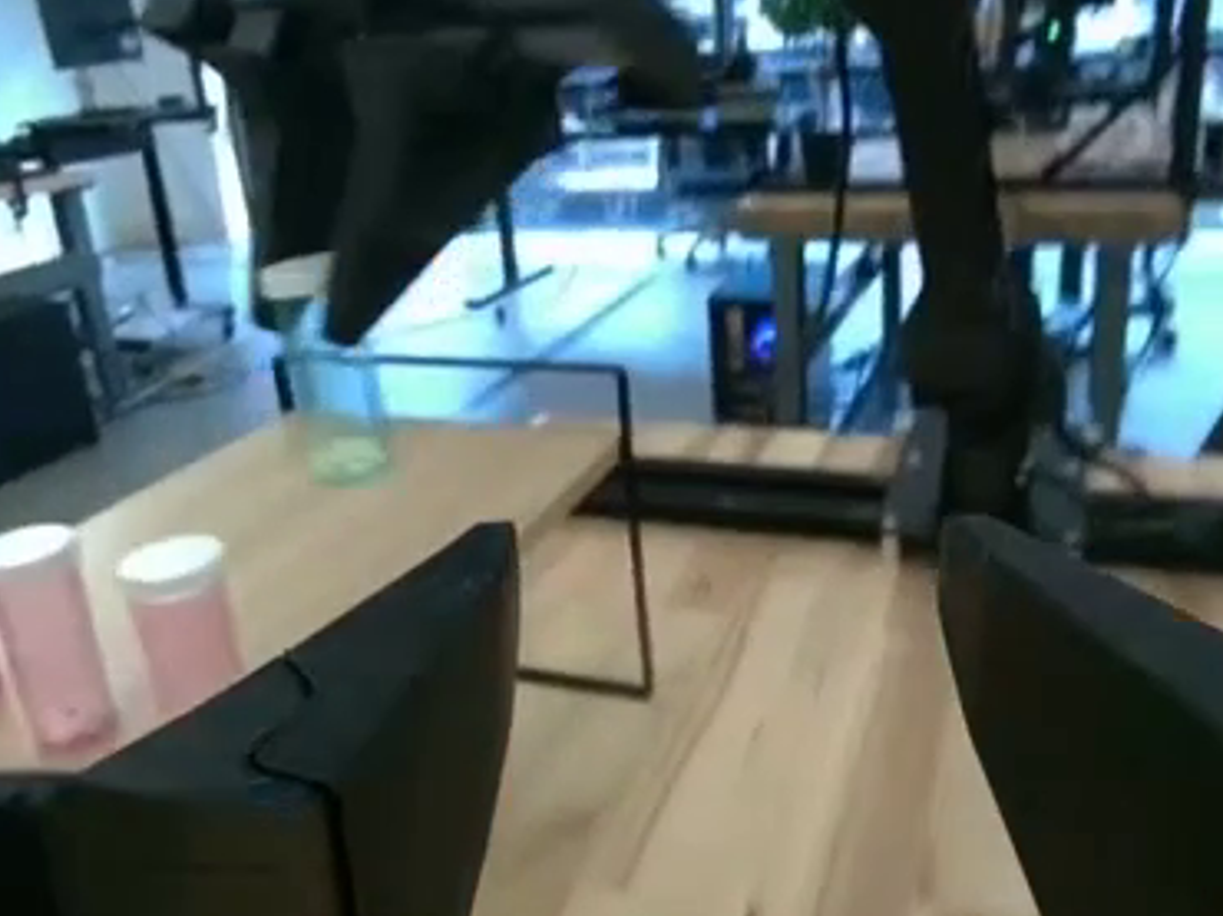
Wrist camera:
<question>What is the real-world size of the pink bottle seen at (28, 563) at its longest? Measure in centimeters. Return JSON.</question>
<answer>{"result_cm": 6.6}</answer>
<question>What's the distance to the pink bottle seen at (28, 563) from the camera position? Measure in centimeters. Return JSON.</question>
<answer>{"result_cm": 29.4}</answer>
